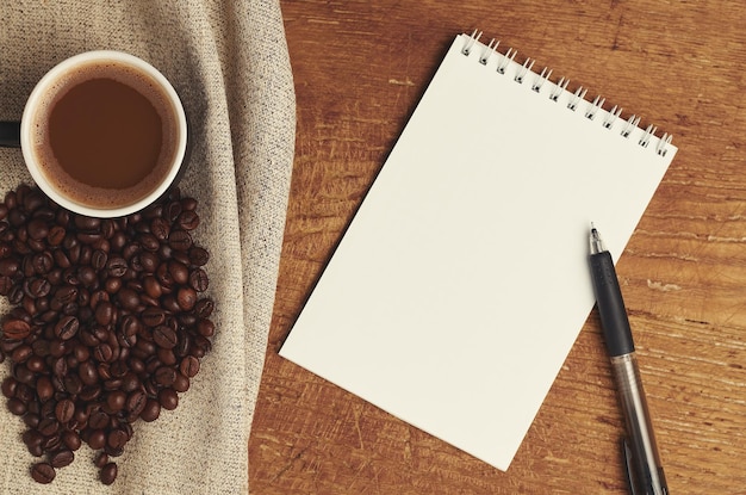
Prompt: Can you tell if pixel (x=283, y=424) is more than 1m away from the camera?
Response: no

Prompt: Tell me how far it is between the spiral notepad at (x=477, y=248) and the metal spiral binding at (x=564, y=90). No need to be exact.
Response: roughly 0.07m

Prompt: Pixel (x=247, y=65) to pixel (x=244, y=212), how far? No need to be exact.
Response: roughly 0.06m

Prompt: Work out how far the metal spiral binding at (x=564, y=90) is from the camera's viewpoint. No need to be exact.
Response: roughly 0.49m

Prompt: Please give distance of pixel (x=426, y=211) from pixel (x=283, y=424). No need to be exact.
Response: roughly 0.10m

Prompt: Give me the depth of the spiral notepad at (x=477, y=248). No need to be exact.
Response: roughly 0.49m

